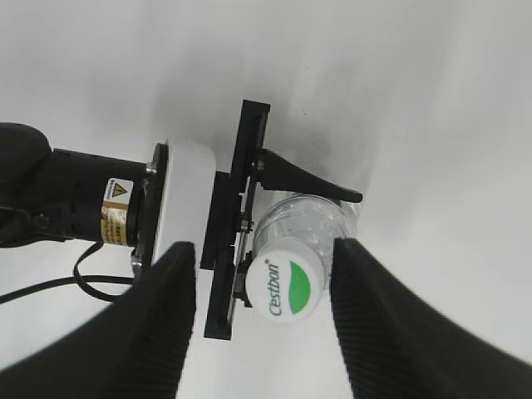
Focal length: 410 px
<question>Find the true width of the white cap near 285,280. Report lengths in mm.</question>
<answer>29</answer>
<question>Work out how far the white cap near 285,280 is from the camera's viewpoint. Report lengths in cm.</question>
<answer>15.7</answer>
